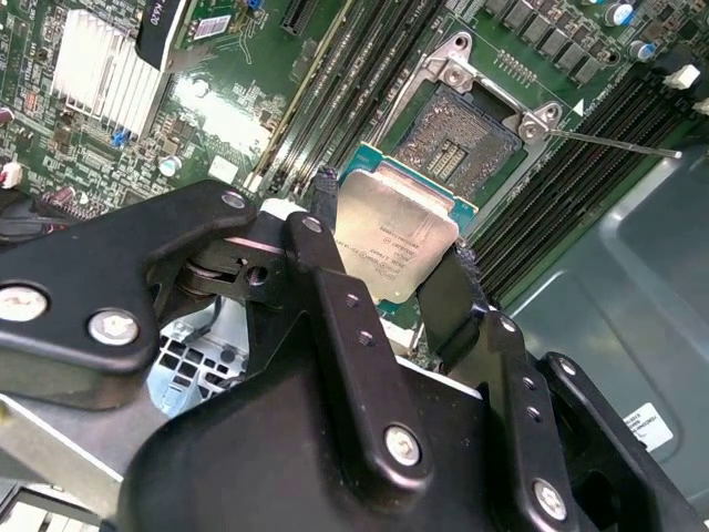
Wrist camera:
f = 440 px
**Give a pixel on the cpu, and its distance along the optical axis in cm.**
<392, 255>, 15.0 cm

**Does the surface at <487, 397> fall at a range of less than 7 cm from the camera? (yes/no)**
no

**Depth reading at the open socket at <464, 131>?**
Maybe 21.5 cm.

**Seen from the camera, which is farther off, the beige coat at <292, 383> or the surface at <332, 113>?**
This photo doesn't show any beige coat.

